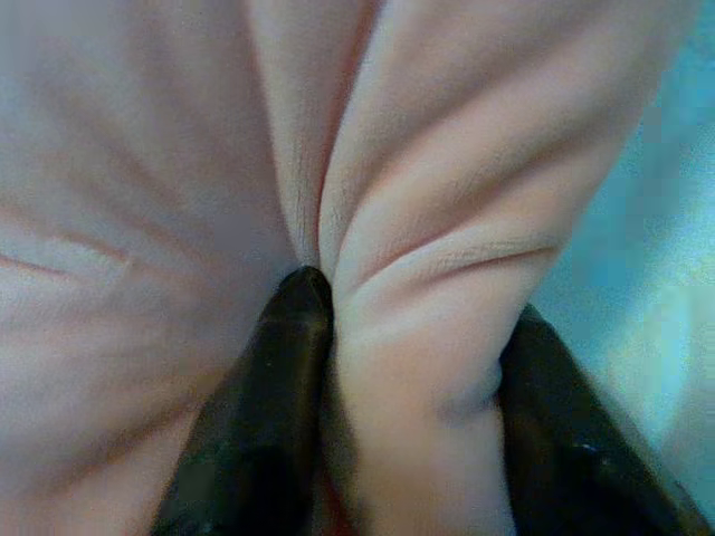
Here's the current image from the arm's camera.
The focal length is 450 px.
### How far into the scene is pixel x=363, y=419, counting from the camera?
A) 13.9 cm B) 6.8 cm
B

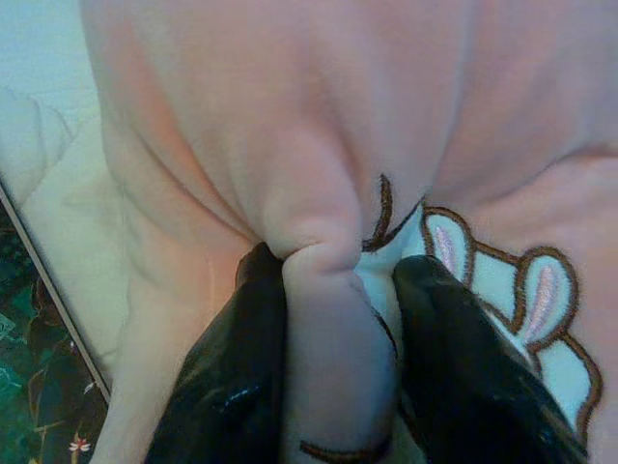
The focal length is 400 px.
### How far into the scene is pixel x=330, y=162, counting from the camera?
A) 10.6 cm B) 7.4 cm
B

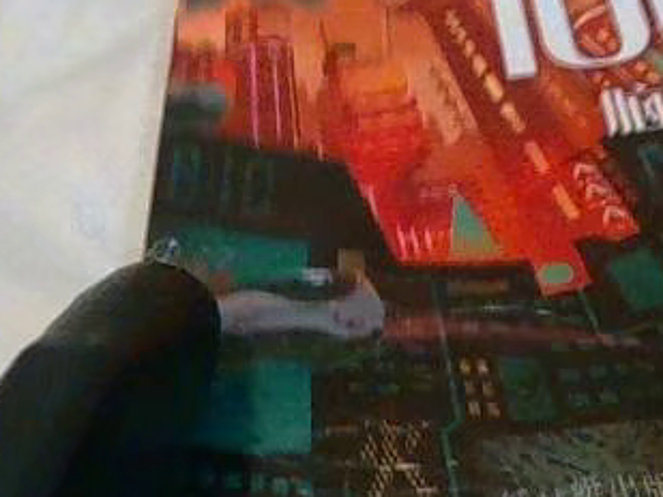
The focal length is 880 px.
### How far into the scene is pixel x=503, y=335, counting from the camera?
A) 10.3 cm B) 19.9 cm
A

